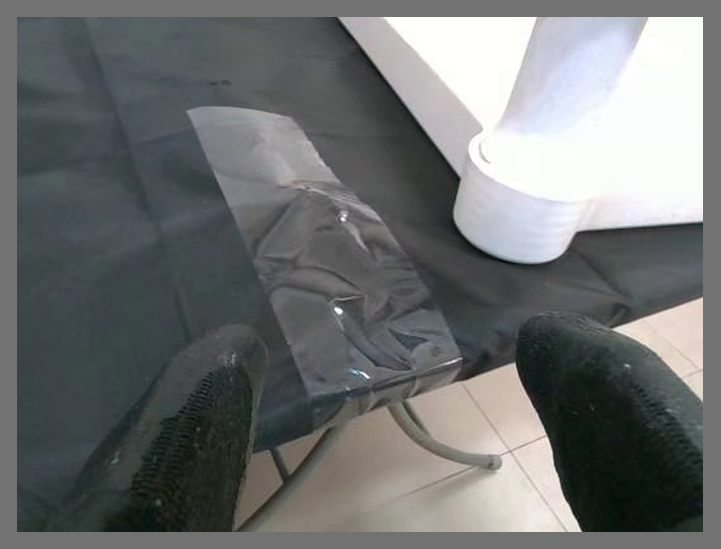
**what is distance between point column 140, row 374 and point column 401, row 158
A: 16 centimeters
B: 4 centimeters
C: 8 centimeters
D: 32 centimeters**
A

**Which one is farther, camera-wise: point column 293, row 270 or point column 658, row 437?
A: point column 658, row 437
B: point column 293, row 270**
B

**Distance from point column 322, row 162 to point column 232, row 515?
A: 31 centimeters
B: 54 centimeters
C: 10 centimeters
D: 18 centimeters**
D

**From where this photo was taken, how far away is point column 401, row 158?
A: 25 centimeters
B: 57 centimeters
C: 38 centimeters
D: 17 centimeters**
A

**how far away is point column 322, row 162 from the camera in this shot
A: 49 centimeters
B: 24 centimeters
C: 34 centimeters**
B

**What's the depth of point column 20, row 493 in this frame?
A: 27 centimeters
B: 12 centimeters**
B

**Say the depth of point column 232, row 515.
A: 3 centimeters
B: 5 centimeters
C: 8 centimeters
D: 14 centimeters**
C

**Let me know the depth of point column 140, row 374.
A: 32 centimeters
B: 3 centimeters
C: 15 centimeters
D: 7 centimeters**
C

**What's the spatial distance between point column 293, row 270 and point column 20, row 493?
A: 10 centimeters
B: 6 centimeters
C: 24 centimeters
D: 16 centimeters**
A

